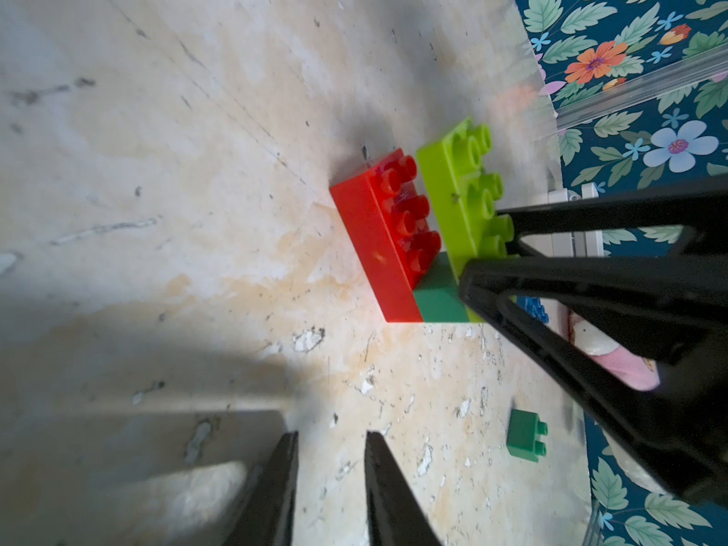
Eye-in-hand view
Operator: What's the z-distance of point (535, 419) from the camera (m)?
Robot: Point (535, 419) sits about 0.259 m away.
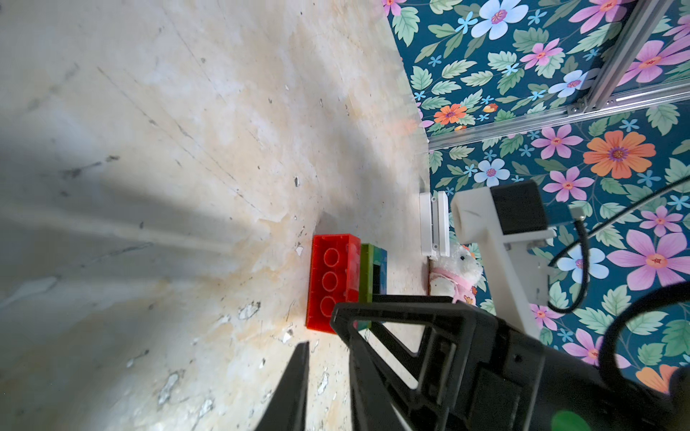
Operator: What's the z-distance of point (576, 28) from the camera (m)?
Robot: Point (576, 28) sits about 0.473 m away.
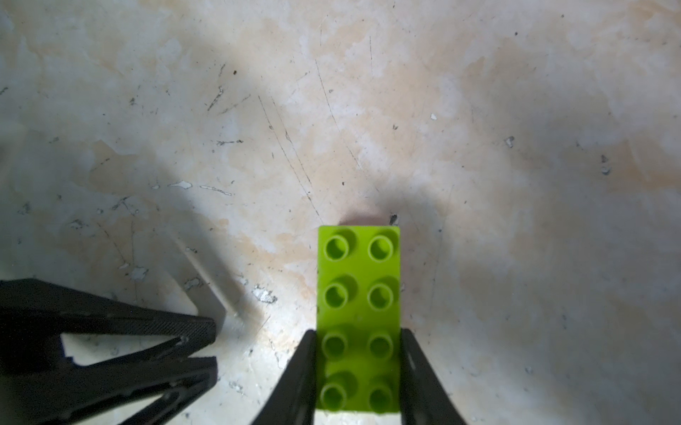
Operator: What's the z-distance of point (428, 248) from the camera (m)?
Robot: Point (428, 248) sits about 0.129 m away.
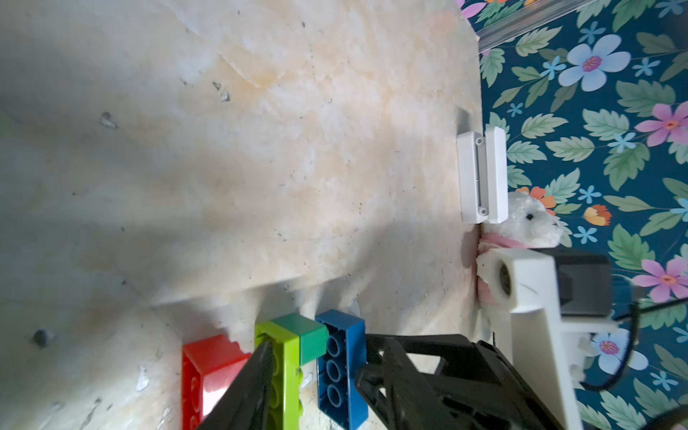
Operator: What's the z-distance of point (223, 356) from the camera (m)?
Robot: Point (223, 356) sits about 0.108 m away.
